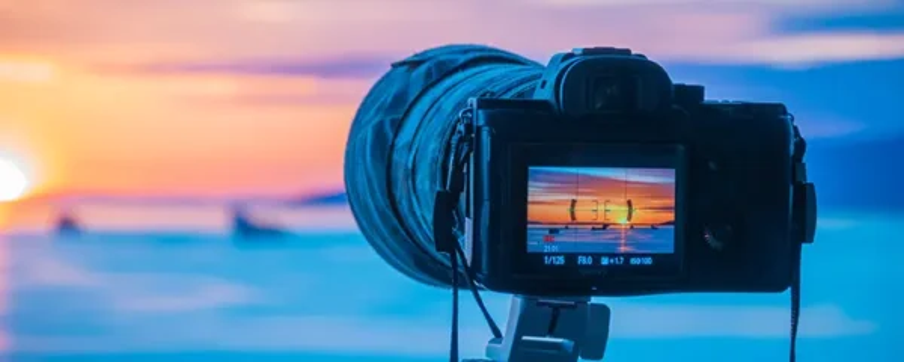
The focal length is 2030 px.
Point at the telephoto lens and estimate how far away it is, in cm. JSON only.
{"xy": [421, 145], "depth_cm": 91.0}
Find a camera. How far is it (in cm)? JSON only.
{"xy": [576, 177], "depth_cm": 79.4}
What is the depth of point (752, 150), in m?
0.816
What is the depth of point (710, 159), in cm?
81.0
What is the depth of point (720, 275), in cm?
81.8
